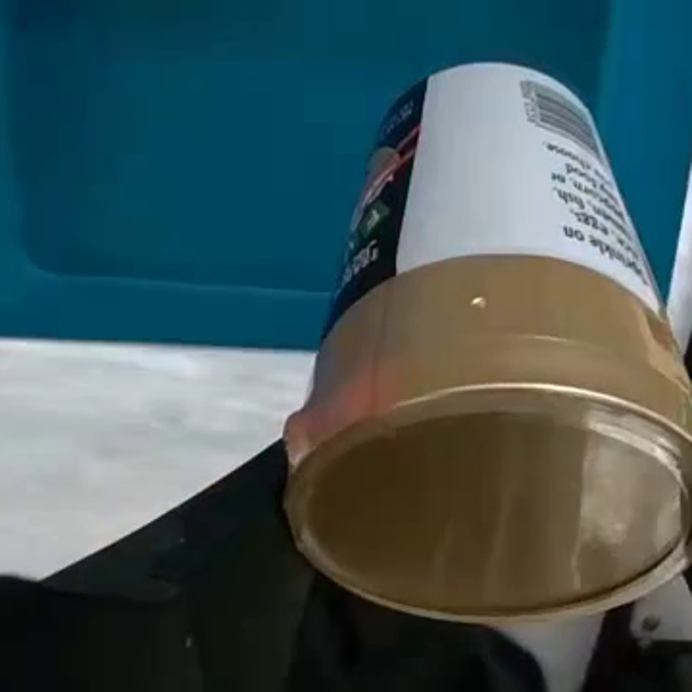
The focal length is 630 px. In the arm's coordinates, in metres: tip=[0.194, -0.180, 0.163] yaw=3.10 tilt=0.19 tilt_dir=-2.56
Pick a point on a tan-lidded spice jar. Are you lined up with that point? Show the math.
Tan-lidded spice jar: at (485, 289)
Going straight down, the gripper lands at: (498, 455)
Gap right in the image ≈ -0.006 m
Gap up in the image ≈ 0.032 m
Image right, in the arm's axes = (cos(yaw), sin(yaw)) = (cos(3.10), sin(3.10)) = (-0.999, 0.042)
Image up, in the arm's axes = (-sin(yaw), cos(yaw)) = (-0.042, -0.999)
Move = gap right × image right + gap up × image up = -0.006 × (-0.999, 0.042) + 0.032 × (-0.042, -0.999) = (0.005, -0.032) m
Goal = tip + move = (0.194, -0.180) + (0.005, -0.032) = (0.199, -0.212) m
Distance to move = √(0.005² + (-0.032)²) = 0.032 m
Lined up (within 0.02 m)? 0.032 ≥ 0.02, so no
